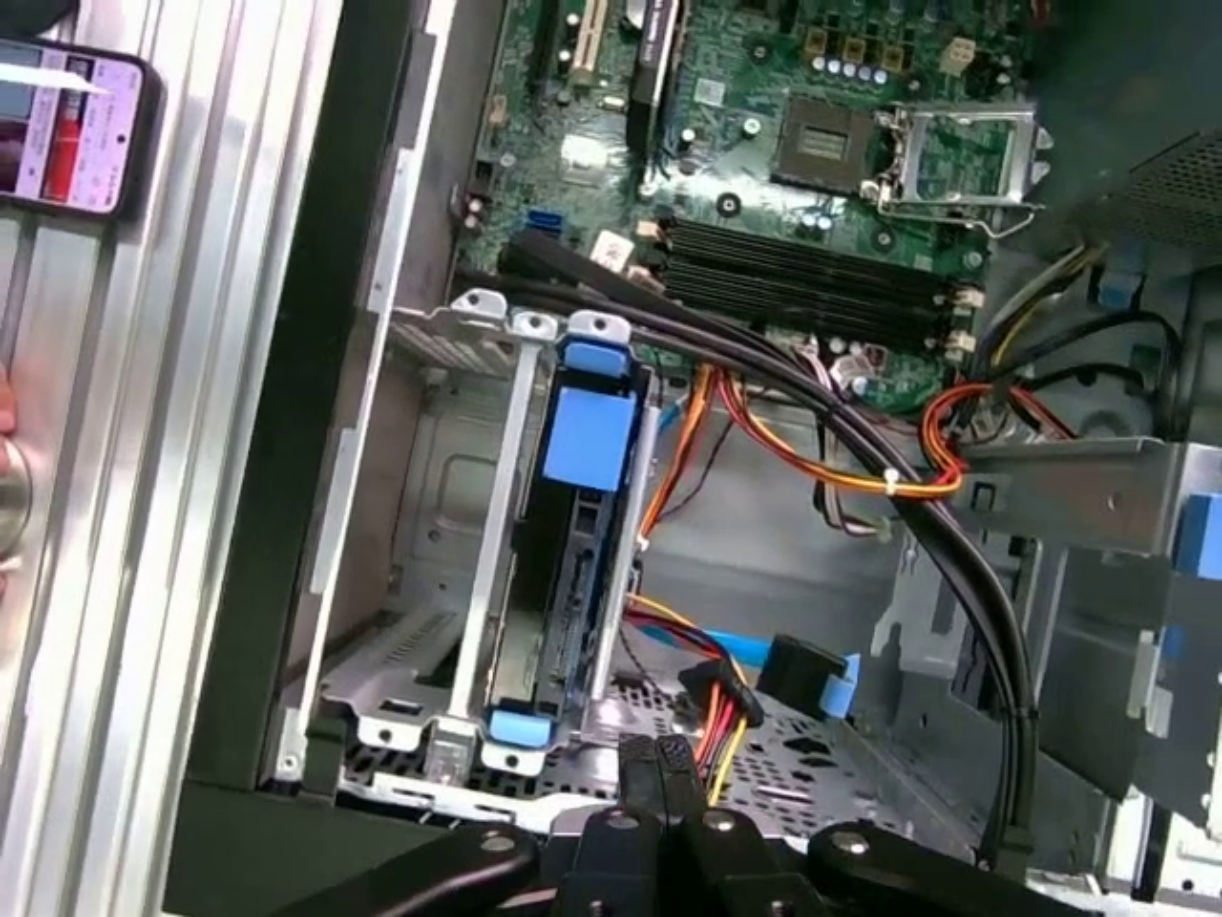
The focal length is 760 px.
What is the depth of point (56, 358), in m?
0.365
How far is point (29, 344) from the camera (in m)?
0.365
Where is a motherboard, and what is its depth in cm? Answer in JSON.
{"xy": [697, 144], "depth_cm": 35.3}
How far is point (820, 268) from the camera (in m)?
0.347
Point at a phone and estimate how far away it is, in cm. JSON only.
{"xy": [79, 106], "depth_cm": 35.1}
